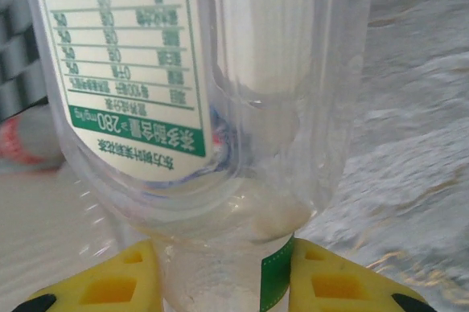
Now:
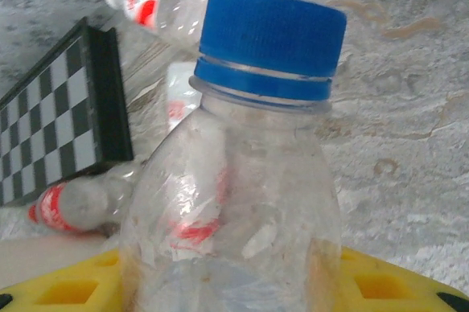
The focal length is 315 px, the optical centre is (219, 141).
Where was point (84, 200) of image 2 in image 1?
[43, 130]
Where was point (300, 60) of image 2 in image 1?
moved
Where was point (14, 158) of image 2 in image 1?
out of view
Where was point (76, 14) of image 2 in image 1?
out of view
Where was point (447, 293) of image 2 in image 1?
on the gripper
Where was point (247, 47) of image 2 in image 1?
moved
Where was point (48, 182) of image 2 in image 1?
[7, 115]
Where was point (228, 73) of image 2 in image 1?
moved
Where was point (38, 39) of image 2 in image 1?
out of view
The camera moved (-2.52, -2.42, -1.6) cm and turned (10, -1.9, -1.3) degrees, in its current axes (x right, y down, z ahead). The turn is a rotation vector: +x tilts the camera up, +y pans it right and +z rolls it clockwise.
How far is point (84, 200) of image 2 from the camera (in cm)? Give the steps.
Same point in image 1: (43, 130)
Lens distortion: small
With the camera's turn undone = (43, 130) rotated by (-10, 1.9, 1.3) degrees = (55, 181)
Parallax in x = 55 - 84 = -29 px
Pixels from centre = 55 - 219 = -164 px
Depth = (focal length * move right - pixels from centre * move ahead) / parallax = (315 * (-2.52) - (-164) * (-1.6)) / (-29) = (-793.8 - 262.4) / (-29) = -1056.2 / (-29) = 36.4 cm
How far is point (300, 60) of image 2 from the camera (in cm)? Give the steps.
Same point in image 1: it moved, so can't triangulate
Estimated depth ≈ 6.7 cm
